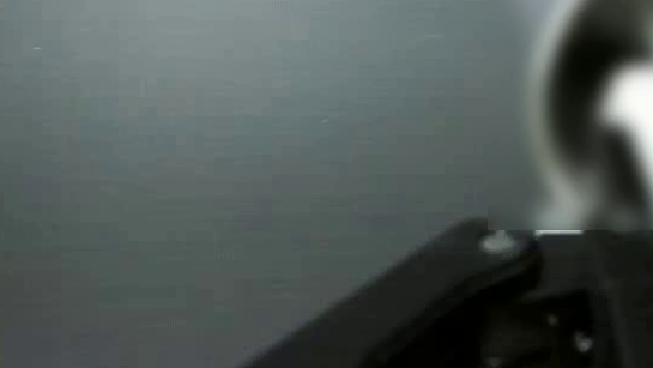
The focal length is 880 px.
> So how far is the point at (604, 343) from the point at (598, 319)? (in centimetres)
~0.4 cm
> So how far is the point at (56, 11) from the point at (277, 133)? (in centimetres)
~11.8 cm
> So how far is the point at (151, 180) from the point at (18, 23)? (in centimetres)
~9.8 cm
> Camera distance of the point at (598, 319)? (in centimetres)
~10.3 cm
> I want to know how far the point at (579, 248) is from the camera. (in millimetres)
~127 mm
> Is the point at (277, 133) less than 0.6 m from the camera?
Yes
